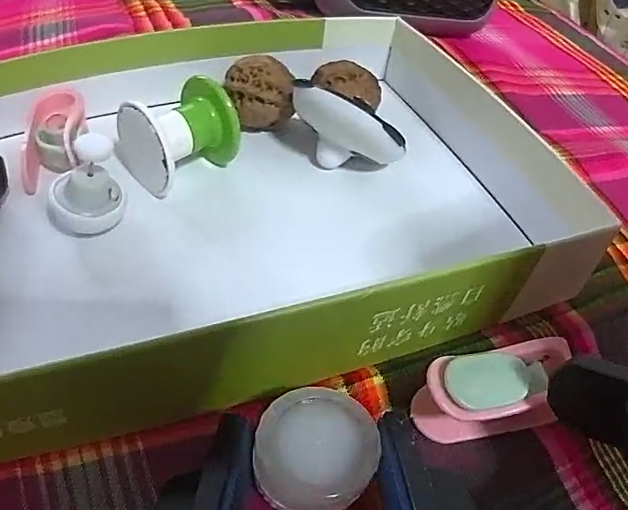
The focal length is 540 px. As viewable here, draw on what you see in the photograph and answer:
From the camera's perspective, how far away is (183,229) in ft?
0.557

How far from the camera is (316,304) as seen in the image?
11.0 centimetres

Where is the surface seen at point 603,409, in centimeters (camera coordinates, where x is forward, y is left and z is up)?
(9.8, -6.0, -3.1)

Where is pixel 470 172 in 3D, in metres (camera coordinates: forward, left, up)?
(0.211, -0.063, 0.034)

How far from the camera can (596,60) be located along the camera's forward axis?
0.345 meters

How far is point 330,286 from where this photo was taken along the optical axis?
161mm

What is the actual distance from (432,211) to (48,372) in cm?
13.9

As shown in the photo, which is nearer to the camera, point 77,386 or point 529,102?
point 77,386

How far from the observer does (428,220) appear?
186 millimetres

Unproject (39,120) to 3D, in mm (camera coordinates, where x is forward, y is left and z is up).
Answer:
(177, 100, 51)

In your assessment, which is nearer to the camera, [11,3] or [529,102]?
[529,102]

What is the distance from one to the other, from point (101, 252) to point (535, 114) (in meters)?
0.219

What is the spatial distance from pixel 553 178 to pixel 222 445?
137mm

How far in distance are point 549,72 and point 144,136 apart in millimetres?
258

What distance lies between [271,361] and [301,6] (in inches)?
10.49

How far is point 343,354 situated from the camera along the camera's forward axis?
0.427ft

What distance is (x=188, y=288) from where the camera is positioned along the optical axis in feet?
0.505

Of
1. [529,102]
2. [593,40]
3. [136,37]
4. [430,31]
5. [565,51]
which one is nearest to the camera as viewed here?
[136,37]

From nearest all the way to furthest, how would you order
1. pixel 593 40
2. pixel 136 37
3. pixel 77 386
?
pixel 77 386 → pixel 136 37 → pixel 593 40

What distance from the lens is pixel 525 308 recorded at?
0.157 m

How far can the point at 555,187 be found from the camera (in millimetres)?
170

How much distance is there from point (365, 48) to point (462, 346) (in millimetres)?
152

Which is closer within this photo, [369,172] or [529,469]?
[529,469]
